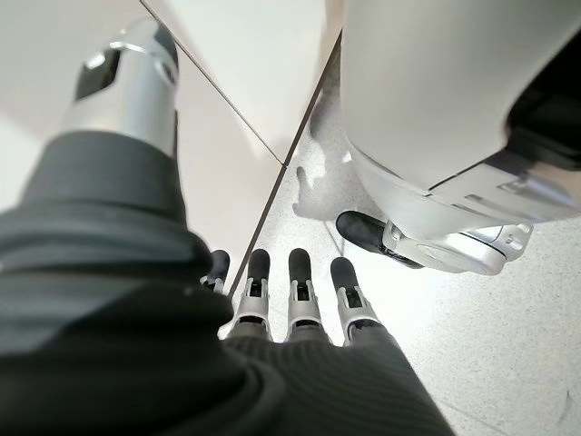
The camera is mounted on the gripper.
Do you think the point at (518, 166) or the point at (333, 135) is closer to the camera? the point at (518, 166)
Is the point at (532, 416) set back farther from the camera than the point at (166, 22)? yes
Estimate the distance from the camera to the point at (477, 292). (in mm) about 569 mm
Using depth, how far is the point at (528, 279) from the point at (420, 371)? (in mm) about 269 mm
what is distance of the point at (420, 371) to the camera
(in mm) about 572 mm
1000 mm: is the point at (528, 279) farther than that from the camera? no
